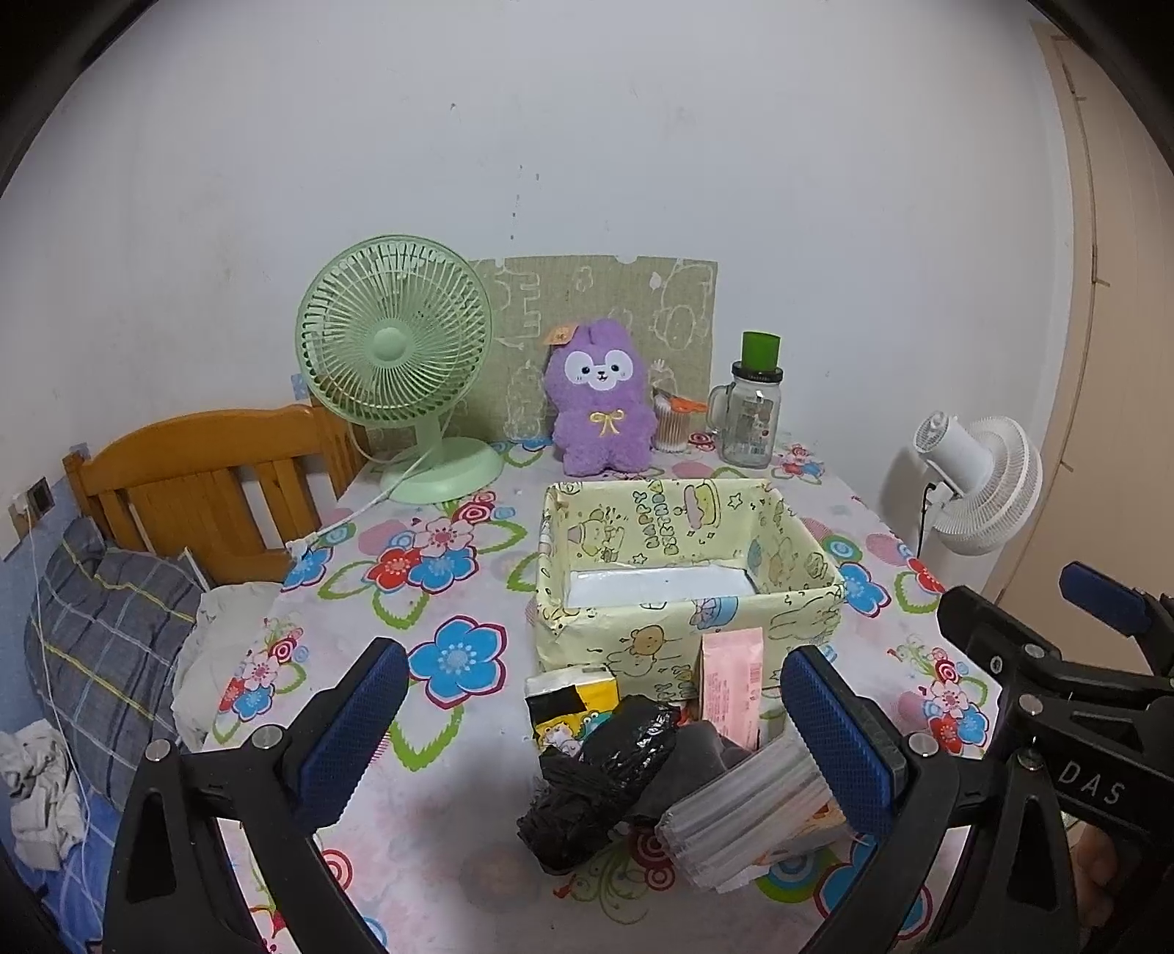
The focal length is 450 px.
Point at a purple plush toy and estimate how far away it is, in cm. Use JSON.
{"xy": [596, 379], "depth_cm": 56.9}
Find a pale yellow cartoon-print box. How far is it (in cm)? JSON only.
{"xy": [596, 525], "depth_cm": 38.3}
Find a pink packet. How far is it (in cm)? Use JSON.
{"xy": [731, 657], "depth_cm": 25.1}
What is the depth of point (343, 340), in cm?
38.6
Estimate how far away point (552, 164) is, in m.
0.49
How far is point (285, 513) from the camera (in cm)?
68.9
